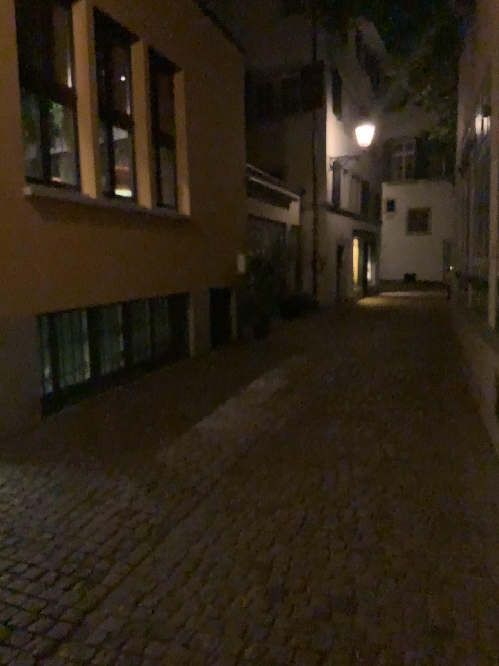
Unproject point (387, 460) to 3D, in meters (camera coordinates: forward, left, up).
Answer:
(4.04, -1.00, -0.97)

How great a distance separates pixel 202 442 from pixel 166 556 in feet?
5.68

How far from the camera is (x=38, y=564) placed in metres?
2.82

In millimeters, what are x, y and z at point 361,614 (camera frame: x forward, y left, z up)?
(2355, -475, -1212)

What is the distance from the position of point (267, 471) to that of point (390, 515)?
102 cm

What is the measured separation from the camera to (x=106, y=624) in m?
2.38

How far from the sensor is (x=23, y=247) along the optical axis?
4898 mm

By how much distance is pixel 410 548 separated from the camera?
9.30 ft

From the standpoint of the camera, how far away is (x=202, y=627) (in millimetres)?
2332

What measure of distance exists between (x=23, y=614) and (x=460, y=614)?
1864 mm

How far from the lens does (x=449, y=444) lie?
4.30 metres

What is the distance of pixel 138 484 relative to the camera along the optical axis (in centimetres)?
376

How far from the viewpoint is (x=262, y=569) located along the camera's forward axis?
8.91 feet

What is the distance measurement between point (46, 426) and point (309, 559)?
295 cm

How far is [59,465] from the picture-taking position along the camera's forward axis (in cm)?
406

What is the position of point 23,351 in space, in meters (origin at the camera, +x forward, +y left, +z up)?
(4.89, 1.97, -0.22)
